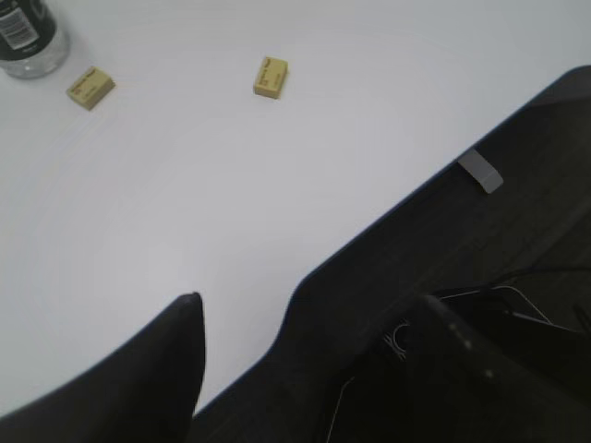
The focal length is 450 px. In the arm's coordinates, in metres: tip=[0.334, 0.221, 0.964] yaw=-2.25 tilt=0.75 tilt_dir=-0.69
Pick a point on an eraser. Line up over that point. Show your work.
Eraser: pixel (89, 89)
Spot straight below the gripper: (292, 383)
Gap right in the image ≈ -0.168 m
Gap up in the image ≈ 0.208 m
Image right, in the arm's axes = (cos(yaw), sin(yaw)) = (cos(-2.25), sin(-2.25)) = (-0.628, -0.778)
Image up, in the arm's axes = (-sin(yaw), cos(yaw)) = (0.778, -0.628)
Move = gap right * image right + gap up * image up = -0.168 * (-0.628, -0.778) + 0.208 * (0.778, -0.628) = (0.267, 0.000) m
Target = tip + move = (0.334, 0.221) + (0.267, 0.000) = (0.601, 0.221) m
Length of the move = sqrt(0.267^2 + 0.000^2) = 0.267 m
Lined up before the move (within 0.02 m)? 0.267 >= 0.02, so no
